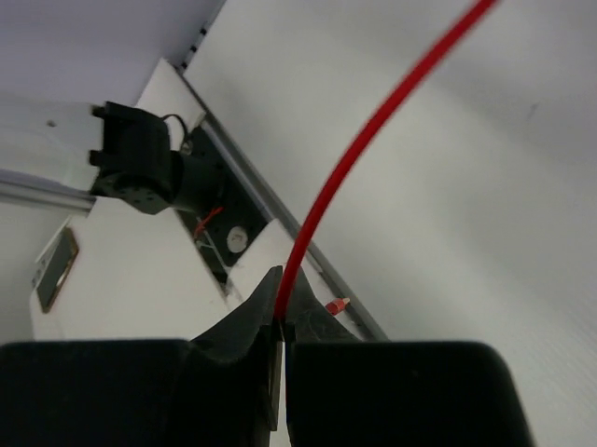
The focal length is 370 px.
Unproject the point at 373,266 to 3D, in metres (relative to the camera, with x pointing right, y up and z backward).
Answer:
(0.060, -0.033, -0.303)

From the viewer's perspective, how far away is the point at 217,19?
518 millimetres

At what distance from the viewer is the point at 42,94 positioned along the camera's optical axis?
549mm

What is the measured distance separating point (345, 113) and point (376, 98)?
3.3 cm

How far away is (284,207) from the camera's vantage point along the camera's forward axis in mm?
379

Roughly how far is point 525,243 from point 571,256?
25mm

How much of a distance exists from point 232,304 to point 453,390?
0.389 meters

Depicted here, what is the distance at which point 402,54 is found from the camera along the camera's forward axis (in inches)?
12.47

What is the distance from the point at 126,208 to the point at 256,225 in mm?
321

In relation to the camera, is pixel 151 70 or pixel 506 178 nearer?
pixel 506 178

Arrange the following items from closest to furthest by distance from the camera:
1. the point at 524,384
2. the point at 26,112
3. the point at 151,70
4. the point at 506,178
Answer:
the point at 524,384 → the point at 506,178 → the point at 26,112 → the point at 151,70

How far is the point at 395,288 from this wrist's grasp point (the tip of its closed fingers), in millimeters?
163

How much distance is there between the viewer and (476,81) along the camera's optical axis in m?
0.272

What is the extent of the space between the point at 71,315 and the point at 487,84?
2.466 ft

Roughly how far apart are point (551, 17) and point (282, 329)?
11.37 inches

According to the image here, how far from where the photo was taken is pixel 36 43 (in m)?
0.503

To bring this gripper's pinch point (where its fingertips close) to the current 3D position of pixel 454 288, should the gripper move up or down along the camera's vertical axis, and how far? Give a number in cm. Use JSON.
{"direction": "down", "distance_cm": 2.5}

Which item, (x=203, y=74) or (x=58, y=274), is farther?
(x=58, y=274)

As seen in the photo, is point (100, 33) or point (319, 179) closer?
point (319, 179)

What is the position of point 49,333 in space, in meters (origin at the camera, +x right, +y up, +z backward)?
(-0.507, -0.218, -0.738)

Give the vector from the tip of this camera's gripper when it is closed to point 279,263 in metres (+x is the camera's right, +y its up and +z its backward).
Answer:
(-0.015, -0.017, -0.209)

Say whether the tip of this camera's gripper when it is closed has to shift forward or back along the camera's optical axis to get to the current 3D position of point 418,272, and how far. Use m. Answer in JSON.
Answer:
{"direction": "forward", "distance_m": 0.130}

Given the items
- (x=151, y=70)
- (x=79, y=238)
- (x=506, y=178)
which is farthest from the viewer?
(x=79, y=238)

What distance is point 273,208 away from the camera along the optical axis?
382 millimetres

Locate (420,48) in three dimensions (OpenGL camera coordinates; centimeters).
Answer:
(10.0, 14.9, -30.6)

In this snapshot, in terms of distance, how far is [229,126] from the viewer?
18.09 inches

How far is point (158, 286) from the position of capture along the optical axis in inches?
19.82
